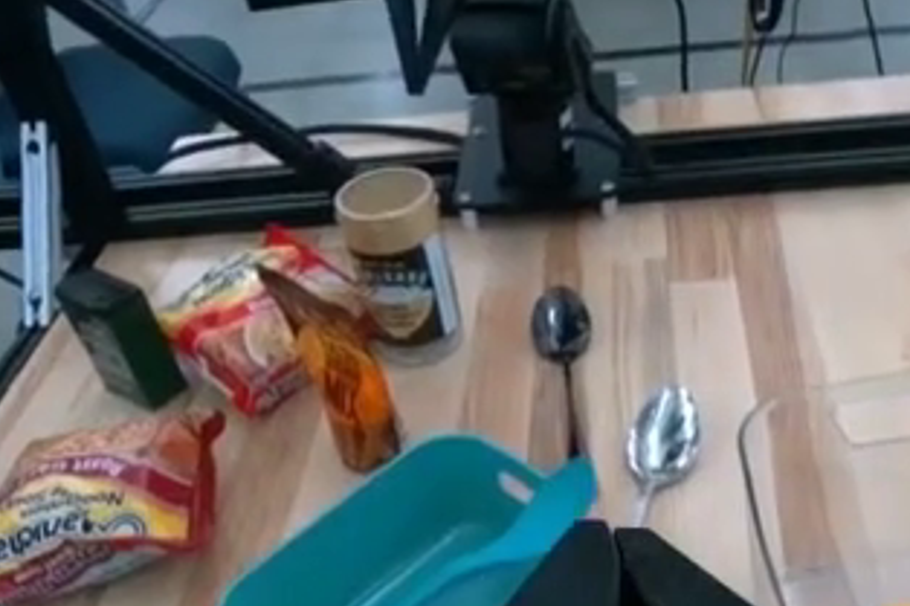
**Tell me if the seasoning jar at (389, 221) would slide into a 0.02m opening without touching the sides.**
No.

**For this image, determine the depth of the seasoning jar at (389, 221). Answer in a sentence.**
From the lens, the seasoning jar at (389, 221) is about 53.9cm away.

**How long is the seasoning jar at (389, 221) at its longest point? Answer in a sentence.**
Measured along its longest side, the seasoning jar at (389, 221) is about 12.4cm.

